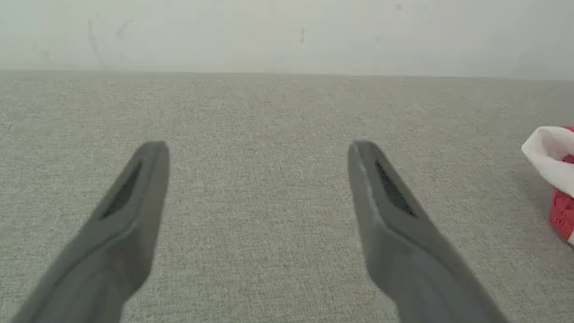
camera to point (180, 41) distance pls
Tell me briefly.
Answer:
From the viewpoint of this photo, point (180, 41) is 0.571 m away.
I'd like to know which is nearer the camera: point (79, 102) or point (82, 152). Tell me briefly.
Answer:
Measured from the camera, the closer of point (79, 102) and point (82, 152) is point (82, 152).
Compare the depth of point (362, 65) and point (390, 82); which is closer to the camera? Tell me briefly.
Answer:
From the camera's viewpoint, the closer of point (362, 65) and point (390, 82) is point (390, 82).
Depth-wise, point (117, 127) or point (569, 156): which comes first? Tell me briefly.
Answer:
Out of point (117, 127) and point (569, 156), closest to the camera is point (569, 156).
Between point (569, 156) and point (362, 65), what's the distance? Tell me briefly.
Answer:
A string stretched from point (569, 156) to point (362, 65) would measure 0.388 m.
